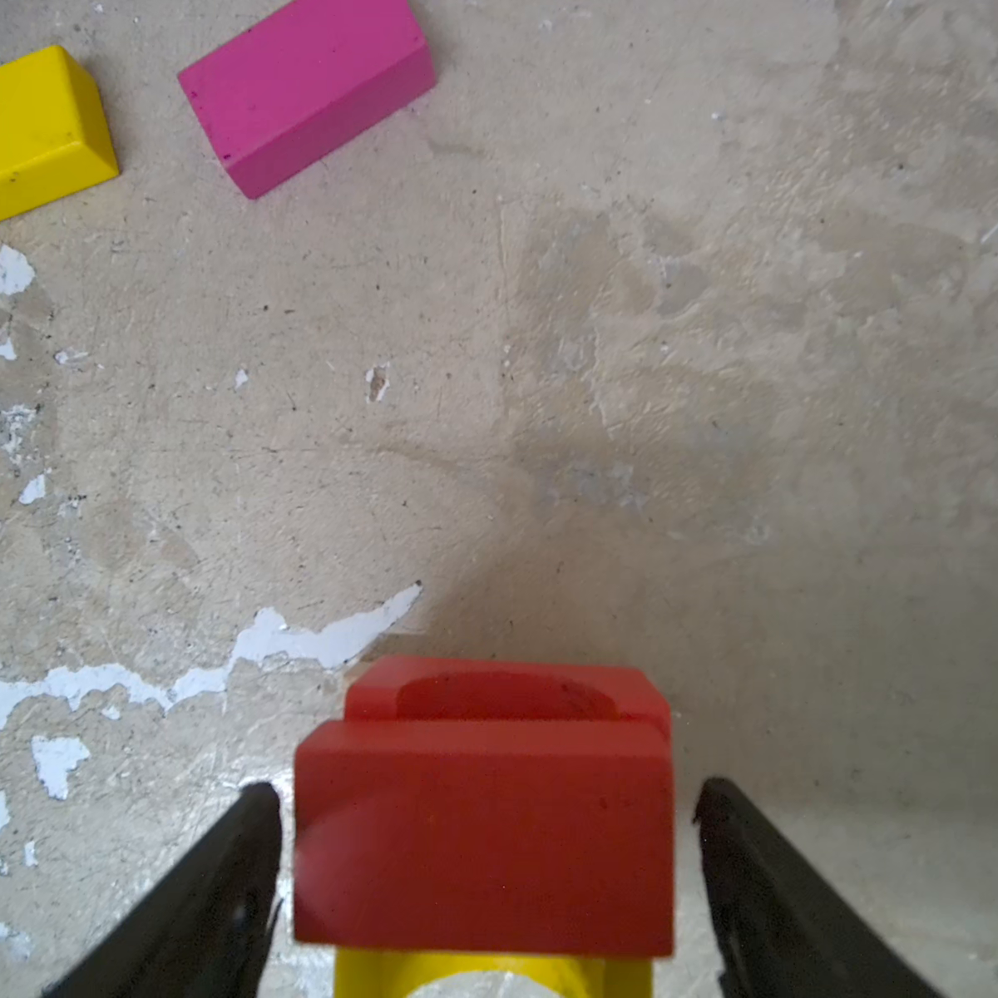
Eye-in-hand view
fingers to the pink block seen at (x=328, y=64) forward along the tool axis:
4.5 in
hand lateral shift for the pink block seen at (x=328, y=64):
left: 1.5 in
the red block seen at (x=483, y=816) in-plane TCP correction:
right: 0.0 in, then up: 0.3 in
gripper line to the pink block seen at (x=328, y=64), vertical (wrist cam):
up: 4.5 in
